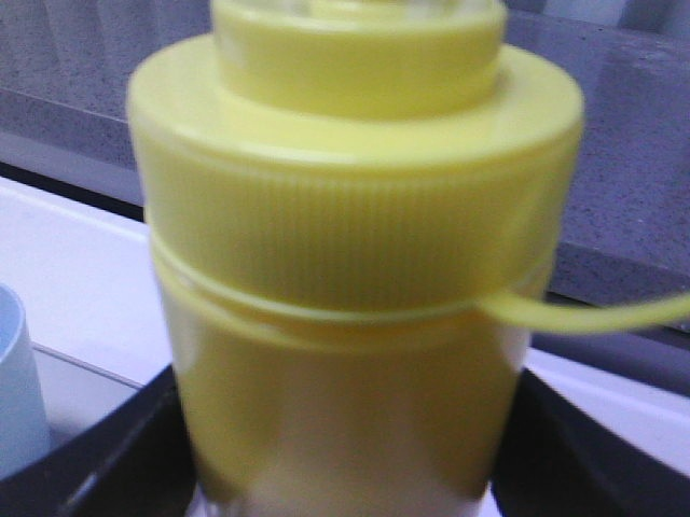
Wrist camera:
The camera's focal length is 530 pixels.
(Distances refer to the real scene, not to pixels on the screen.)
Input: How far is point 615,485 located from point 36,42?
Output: 62.5 cm
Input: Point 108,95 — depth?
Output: 44.4 cm
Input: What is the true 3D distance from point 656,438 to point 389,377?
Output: 33.5 cm
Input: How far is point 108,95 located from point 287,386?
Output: 44.7 cm
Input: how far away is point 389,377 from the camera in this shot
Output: 6.3 cm
